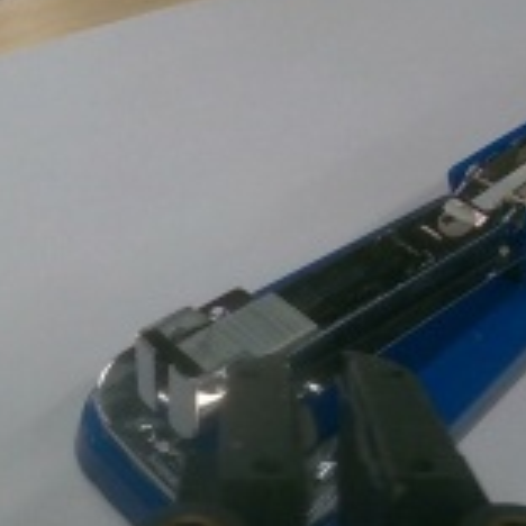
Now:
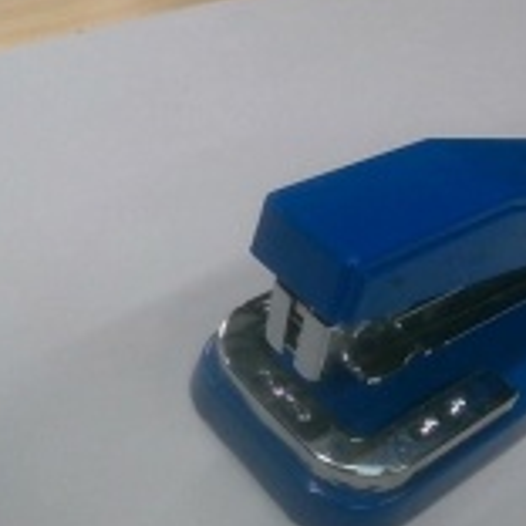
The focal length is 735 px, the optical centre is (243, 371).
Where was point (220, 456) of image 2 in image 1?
[111, 522]
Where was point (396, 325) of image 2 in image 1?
[282, 362]
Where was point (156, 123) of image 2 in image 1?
[35, 158]
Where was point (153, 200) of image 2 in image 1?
[32, 243]
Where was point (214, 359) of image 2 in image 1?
[94, 416]
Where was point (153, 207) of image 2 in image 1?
[32, 250]
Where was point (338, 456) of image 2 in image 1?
hidden
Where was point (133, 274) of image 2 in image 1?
[10, 327]
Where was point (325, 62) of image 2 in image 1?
[212, 80]
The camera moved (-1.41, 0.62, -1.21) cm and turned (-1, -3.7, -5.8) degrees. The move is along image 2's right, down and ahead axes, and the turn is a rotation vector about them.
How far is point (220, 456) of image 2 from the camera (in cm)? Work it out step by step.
In image 1: (111, 522)
Lens distortion: small
Corrected for the turn = (111, 522) rotated by (1, 3.7, 5.8) degrees = (146, 496)
Disparity in x = 146 - 220 = -74 px
Pixels from centre = 146 - 243 = -97 px
Depth = (focal length * move right - pixels from centre * move ahead) / disparity = (735 * (-1.41) - (-97) * (-1.21)) / (-74) = (-1036.35 - 117.37) / (-74) = -1153.72 / (-74) = 15.6 cm
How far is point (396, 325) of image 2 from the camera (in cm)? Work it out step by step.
In image 1: (282, 362)
Lens distortion: small
Corrected for the turn = (282, 362) rotated by (1, 3.7, 5.8) degrees = (331, 356)
Disparity in x = 331 - 396 = -65 px
Pixels from centre = 331 - 243 = 88 px
Depth = (focal length * move right - pixels from centre * move ahead) / disparity = (735 * (-1.41) - 88 * (-1.21)) / (-65) = (-1036.35 - (-106.48)) / (-65) = -929.87 / (-65) = 14.3 cm
